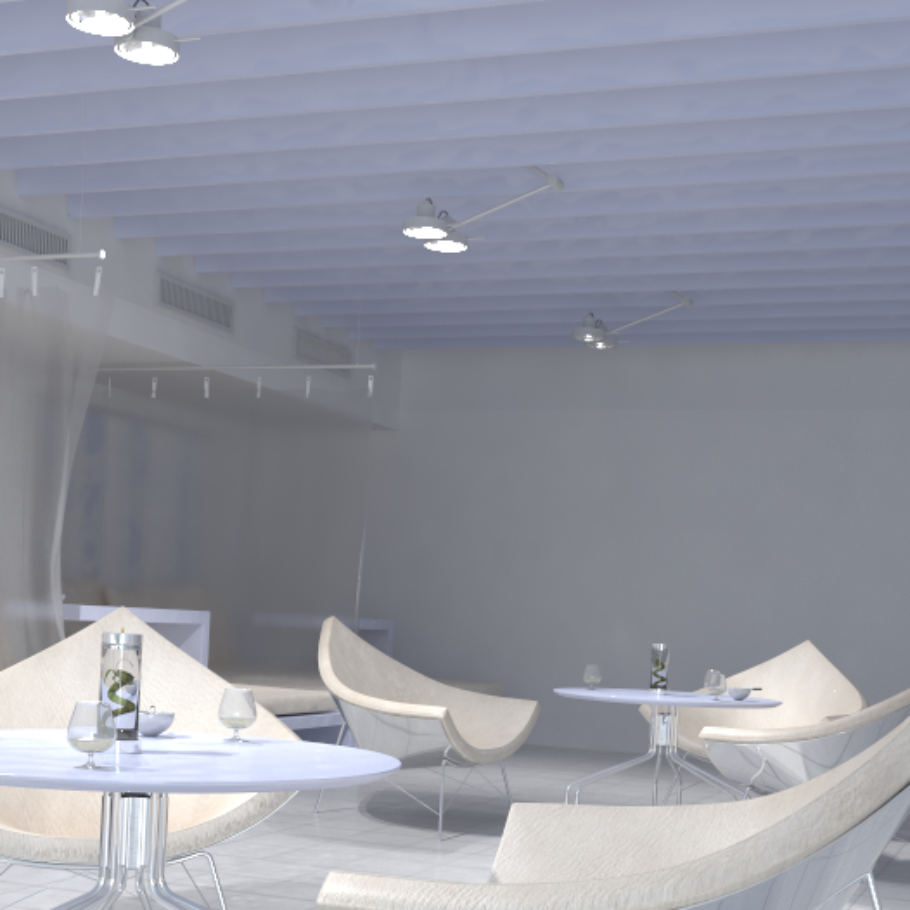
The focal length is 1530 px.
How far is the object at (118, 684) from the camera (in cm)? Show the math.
Opposite edges: (122, 632), (117, 748)
True span: about 18.3 cm
Span in pixels = sqrt((122 - 117)^2 + (748 - 632)^2) = 116 px
Distance = focal length * true span / span in pixels = 1530 * 18.3 / 116 = 241.4 cm
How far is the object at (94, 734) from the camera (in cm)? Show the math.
Opposite edges: (90, 701), (90, 768)
True span: about 9.4 cm
Span in pixels = 768 - 701 = 67 px
Distance = focal length * true span / span in pixels = 1530 * 9.4 / 67 = 214.7 cm
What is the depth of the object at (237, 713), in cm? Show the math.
Opposite edges: (235, 686), (235, 740)
True span: about 9.5 cm
Span in pixels = 740 - 686 = 54 px
Distance = focal length * true span / span in pixels = 1530 * 9.5 / 54 = 269.2 cm
